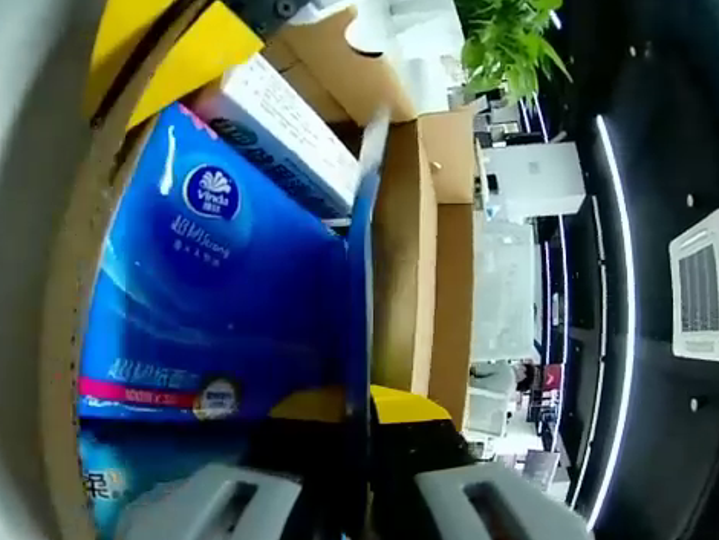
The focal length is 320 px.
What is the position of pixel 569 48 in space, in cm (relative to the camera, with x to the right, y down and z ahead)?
(323.7, -320.0, 318.7)

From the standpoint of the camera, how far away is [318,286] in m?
0.147

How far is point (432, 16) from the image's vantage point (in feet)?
1.477

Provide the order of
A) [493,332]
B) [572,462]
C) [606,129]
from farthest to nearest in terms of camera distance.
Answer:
[572,462] → [606,129] → [493,332]

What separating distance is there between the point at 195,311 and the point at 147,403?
0.032 metres

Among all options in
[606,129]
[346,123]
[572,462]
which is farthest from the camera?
[572,462]

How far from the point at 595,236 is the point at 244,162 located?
5327mm

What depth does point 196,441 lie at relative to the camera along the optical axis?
0.086 m

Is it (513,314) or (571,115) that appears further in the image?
(571,115)

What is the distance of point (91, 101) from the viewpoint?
0.053 meters

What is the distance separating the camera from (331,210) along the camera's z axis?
0.165 meters

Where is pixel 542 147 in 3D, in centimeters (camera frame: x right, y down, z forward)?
(304.4, -193.6, 442.4)

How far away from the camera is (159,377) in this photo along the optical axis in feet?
0.243

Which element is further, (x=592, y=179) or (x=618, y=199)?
(x=592, y=179)

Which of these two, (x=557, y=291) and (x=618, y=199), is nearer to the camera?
(x=618, y=199)

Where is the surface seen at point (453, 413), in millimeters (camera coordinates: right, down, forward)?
(96, 147, 295)

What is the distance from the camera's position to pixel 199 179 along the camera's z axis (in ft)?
0.284

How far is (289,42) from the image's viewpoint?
0.436ft

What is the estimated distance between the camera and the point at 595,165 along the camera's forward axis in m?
3.705

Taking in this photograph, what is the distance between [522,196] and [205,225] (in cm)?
533.0

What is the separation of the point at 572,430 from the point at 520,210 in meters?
3.825

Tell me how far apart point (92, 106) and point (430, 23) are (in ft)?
2.025

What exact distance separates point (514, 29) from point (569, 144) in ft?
17.174
